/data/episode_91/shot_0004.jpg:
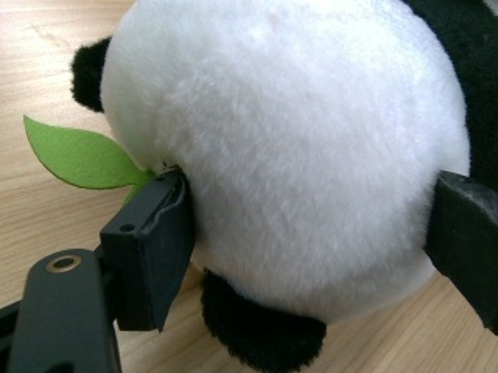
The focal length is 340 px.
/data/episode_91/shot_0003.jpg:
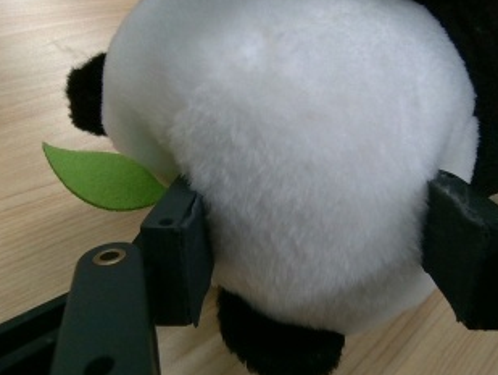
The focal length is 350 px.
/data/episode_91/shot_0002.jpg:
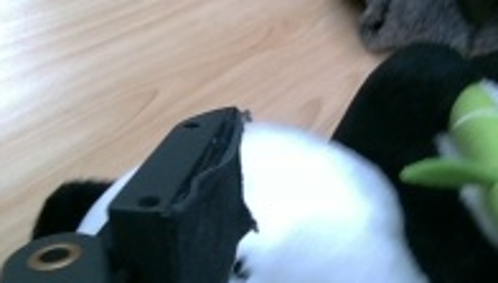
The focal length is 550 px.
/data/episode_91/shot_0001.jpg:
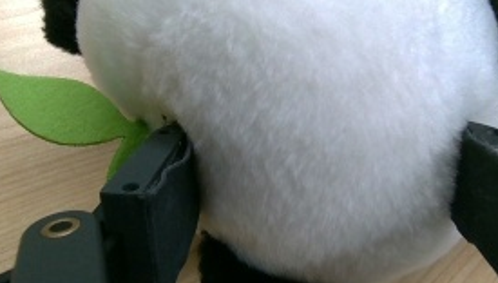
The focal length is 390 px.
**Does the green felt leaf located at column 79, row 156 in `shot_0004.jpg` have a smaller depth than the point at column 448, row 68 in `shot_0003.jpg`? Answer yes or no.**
No

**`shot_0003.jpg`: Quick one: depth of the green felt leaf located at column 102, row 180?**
About 0.179 m

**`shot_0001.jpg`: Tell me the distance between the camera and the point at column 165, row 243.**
About 0.077 m

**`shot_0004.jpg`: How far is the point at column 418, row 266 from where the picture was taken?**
About 0.093 m

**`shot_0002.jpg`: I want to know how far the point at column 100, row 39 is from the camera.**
About 0.340 m

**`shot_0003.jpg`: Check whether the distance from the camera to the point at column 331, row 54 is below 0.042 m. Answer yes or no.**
No

